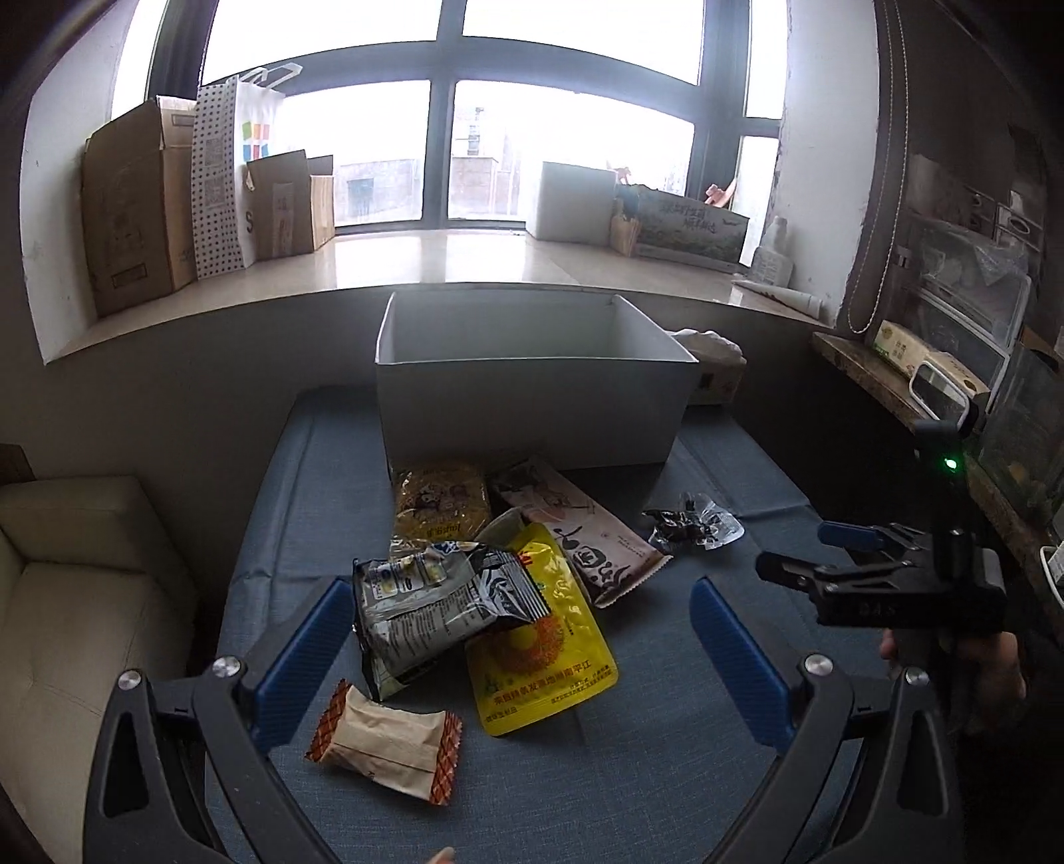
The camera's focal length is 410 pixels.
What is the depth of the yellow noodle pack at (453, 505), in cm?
33.1
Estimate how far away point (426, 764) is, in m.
0.171
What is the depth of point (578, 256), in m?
0.668
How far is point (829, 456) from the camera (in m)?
0.842
